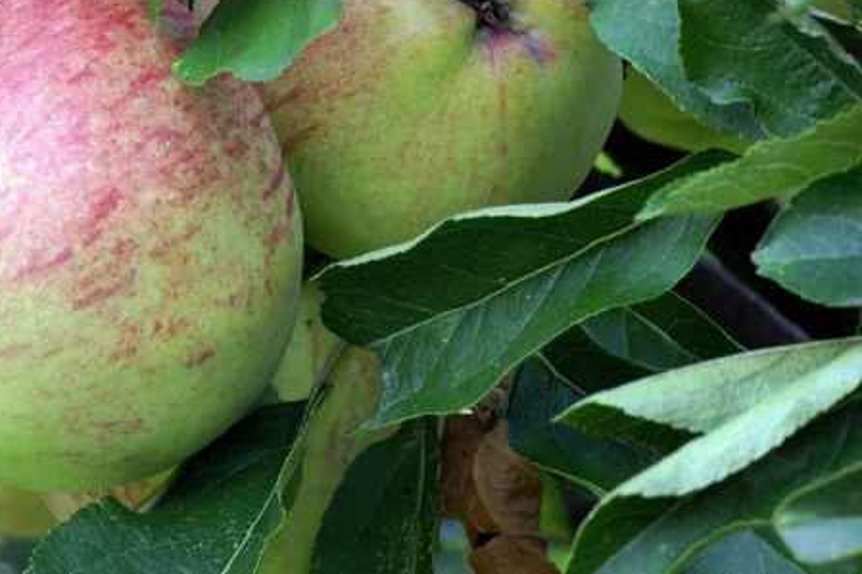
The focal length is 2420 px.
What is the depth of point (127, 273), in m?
0.371
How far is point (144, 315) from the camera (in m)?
0.373
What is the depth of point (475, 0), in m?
0.419
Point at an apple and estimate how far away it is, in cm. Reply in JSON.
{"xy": [37, 235], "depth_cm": 36.7}
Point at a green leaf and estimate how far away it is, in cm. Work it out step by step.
Location: (503, 288)
Edge pixels: (354, 342), (715, 215)
Span in the image = √((715 - 354)² + (342 - 215)²) = 383 px
Physical span ≈ 6.2 cm
Distance from the camera = focal length × physical span / span in the image = 2420 × 6.2 / 383 = 39.2 cm
